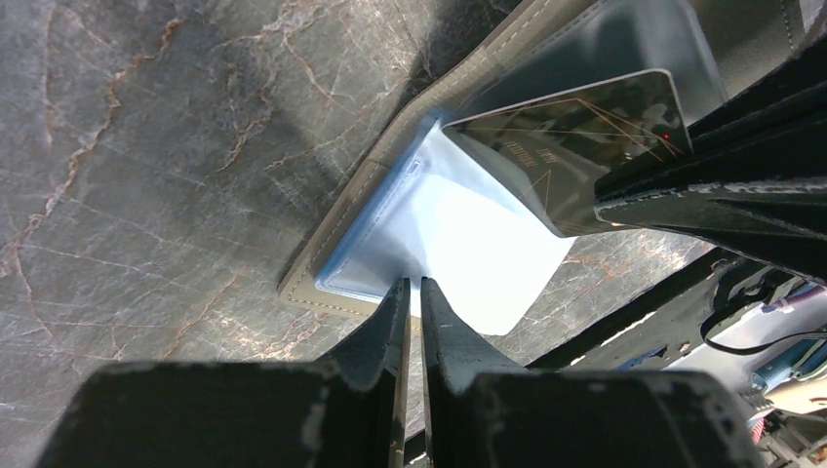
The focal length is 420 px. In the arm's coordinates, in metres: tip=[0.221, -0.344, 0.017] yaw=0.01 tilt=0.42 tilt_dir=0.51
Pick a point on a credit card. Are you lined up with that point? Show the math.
Credit card: pixel (575, 136)
Where the gripper would land: (404, 268)
Error right in the picture ≈ 0.039 m
Error up in the picture ≈ 0.059 m
Picture right, in the arm's axes = (cos(yaw), sin(yaw)) = (cos(0.01), sin(0.01)) = (1.000, 0.010)
Picture up, in the arm's axes = (-sin(yaw), cos(yaw)) = (-0.010, 1.000)
Move = error right * picture right + error up * picture up = 0.039 * (1.000, 0.010) + 0.059 * (-0.010, 1.000) = (0.038, 0.059) m
New position = tip + move = (0.221, -0.344) + (0.038, 0.059) = (0.259, -0.285) m
Distance to move = sqrt(0.038^2 + 0.059^2) = 0.070 m
Lined up (within 0.02 m)? 0.070 >= 0.02, so no
